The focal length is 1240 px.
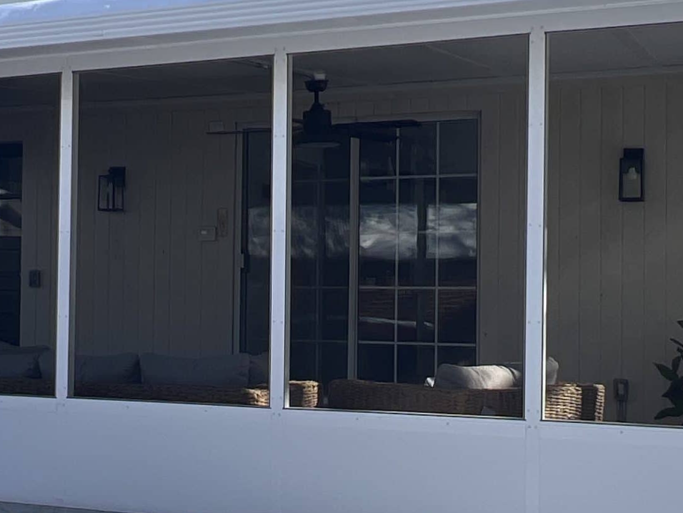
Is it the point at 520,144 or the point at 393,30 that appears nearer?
the point at 393,30

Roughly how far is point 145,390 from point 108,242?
3.71 meters

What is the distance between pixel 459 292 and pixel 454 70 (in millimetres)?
1558

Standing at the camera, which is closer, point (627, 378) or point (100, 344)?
point (627, 378)

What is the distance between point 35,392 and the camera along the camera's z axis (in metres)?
6.20

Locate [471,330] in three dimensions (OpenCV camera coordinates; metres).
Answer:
(0.87, 0.50, 8.43)

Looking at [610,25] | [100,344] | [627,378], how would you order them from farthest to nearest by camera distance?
[100,344] → [627,378] → [610,25]

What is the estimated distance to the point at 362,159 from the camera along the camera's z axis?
882 centimetres

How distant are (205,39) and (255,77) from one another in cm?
227

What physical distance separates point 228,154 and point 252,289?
3.38 feet

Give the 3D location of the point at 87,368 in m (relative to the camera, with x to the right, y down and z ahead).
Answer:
(-1.33, 0.58, 6.39)

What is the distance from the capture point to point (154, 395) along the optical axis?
598 centimetres

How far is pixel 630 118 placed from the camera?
808cm

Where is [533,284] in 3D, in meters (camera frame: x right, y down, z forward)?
(0.79, 0.12, 5.15)

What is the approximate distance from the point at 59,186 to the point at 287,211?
1270 mm

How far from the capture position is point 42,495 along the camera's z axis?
6.06 meters

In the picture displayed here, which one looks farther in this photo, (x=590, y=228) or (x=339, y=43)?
(x=590, y=228)

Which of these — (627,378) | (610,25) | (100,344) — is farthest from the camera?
(100,344)

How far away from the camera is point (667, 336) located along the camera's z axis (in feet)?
26.1

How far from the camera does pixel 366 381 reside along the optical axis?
6.20 m

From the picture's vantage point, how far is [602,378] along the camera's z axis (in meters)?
8.10

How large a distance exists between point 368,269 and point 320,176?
754 mm

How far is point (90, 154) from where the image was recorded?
965 cm
